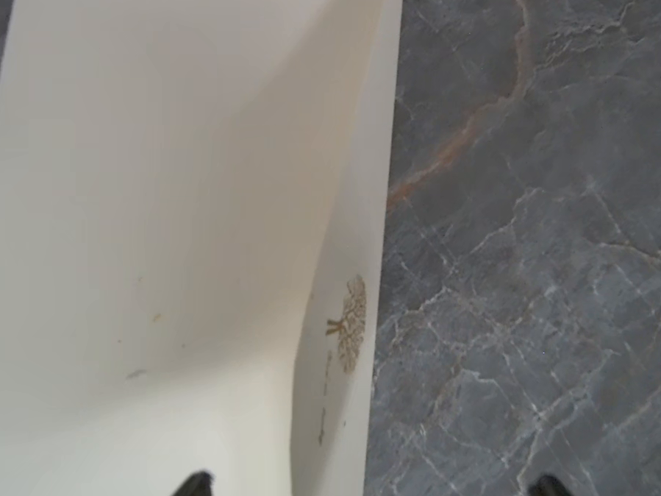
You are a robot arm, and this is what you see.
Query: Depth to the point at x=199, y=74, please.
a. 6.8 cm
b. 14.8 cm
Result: b. 14.8 cm
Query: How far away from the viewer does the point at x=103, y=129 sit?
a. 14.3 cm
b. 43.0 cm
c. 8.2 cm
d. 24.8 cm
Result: a. 14.3 cm
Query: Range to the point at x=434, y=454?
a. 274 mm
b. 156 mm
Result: b. 156 mm
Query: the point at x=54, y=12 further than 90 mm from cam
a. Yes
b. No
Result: a. Yes
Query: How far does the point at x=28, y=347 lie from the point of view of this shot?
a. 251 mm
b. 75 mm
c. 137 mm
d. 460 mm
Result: c. 137 mm
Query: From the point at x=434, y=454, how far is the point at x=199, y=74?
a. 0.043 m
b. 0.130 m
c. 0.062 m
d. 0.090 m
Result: b. 0.130 m
